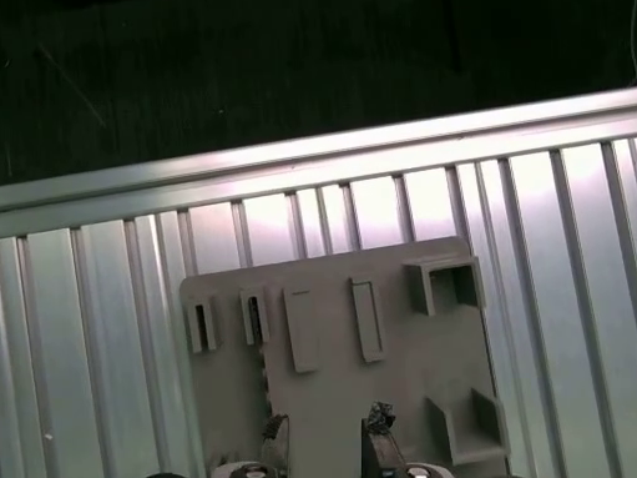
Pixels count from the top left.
Q1. Which sits in front relative to the camera, the spot at pixel (519, 97) or the grey plastic holder block at (328, 357)? Tell me briefly.
A1. Closer: the grey plastic holder block at (328, 357)

Q2. The spot at pixel (298, 76) or the spot at pixel (504, 225): which one is farther away from the camera? Answer in a sentence.
A2. It's the spot at pixel (298, 76).

Q3. Tell me how far it is between the spot at pixel (601, 215) and the grey plastic holder block at (328, 357). Tell me briefly.
A3. Roughly 0.228m in a straight line.

Q4. What's the 3D distance the spot at pixel (433, 392) to the spot at pixel (298, 76)? Tell me briefly.
A4. approx 0.986m

Q5. Along the viewing direction, how far away is the spot at pixel (433, 392)? Tell me briefly.
A5. About 0.354m from the camera.

Q6. From the camera, how far is the spot at pixel (560, 268)? Answer in a sentence.
A6. Its depth is about 0.371m.

